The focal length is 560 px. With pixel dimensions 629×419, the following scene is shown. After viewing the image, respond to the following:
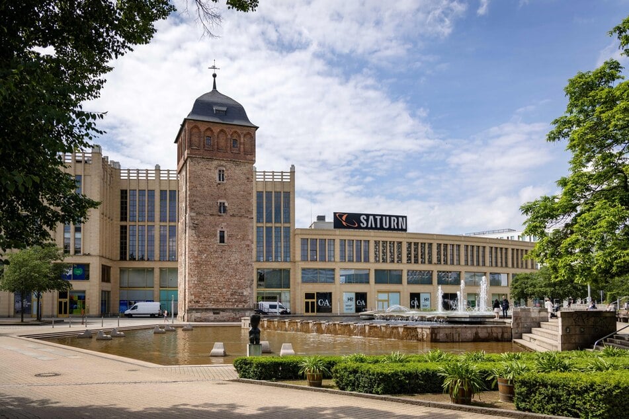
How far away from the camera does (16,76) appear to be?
7.61m

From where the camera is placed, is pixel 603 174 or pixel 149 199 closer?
pixel 603 174

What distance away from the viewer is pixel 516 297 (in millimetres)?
67562

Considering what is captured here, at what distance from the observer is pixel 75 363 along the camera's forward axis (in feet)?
56.4

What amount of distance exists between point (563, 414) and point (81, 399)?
8.72 meters

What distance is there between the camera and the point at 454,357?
42.1 ft

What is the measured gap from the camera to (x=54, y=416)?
30.1 ft

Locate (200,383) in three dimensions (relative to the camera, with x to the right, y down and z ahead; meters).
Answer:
(-2.65, 4.04, 12.88)

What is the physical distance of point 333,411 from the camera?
9.43 m

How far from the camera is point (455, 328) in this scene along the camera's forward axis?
25406 mm

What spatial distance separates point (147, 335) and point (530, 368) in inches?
1047

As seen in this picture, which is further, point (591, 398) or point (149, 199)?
point (149, 199)

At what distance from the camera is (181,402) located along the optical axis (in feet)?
33.7

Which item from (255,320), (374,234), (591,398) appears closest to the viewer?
(591,398)

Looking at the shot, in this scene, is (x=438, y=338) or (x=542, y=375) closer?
(x=542, y=375)

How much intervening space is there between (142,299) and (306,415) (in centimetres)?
6301

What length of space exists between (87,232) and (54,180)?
180 feet

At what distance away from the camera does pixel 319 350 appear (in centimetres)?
2178

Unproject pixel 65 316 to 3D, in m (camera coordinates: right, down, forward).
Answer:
(-26.66, 11.42, 59.44)

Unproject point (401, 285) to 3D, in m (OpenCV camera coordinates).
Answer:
(11.46, 10.02, 73.56)

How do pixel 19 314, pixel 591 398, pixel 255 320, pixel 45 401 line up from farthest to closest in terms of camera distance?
pixel 19 314, pixel 255 320, pixel 45 401, pixel 591 398

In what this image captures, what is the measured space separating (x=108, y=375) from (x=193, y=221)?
35.6 metres

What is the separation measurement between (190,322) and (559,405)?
41.9 m
